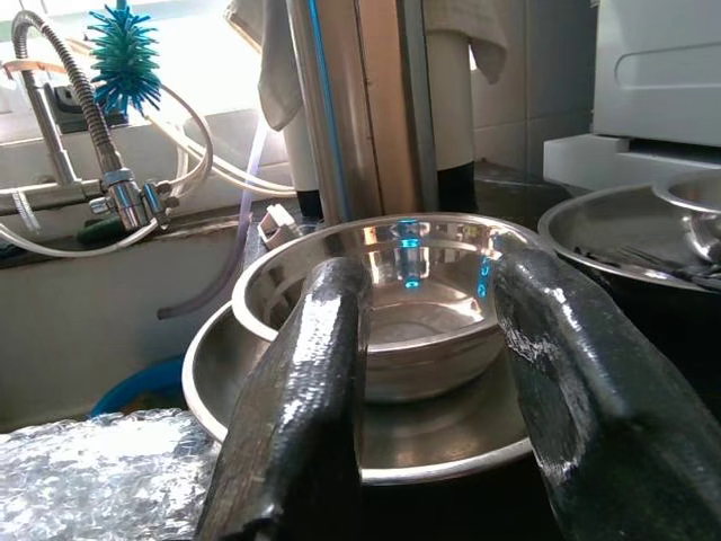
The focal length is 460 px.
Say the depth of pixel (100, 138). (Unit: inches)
15.0 inches.
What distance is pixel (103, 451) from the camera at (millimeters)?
167 millimeters.
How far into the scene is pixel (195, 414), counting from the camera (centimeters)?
15.6 centimeters.
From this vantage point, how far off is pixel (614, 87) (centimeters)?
42.1 centimeters.
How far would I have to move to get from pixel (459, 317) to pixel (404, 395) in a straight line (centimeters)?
6.4 centimeters.
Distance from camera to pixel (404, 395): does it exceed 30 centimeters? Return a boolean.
False
